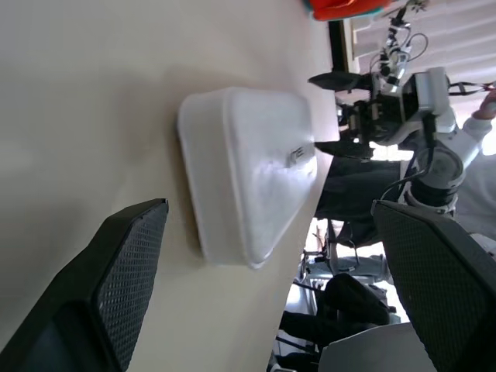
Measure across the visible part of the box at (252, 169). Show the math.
Physical size: about 8.5 cm
Edge pixels: (238, 87), (267, 258)
Size in the image = sqrt((267 - 238)^2 + (258 - 87)^2) = 173 px
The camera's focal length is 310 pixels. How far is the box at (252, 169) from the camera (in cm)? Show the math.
Distance = focal length * physical size / size in the image = 310 * 8.5 / 173 = 15.2 cm
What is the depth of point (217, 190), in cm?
14.1
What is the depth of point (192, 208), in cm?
16.4
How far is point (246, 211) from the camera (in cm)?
14.1
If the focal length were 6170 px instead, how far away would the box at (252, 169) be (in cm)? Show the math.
Distance = focal length * physical size / size in the image = 6170 * 8.5 / 173 = 303.2 cm
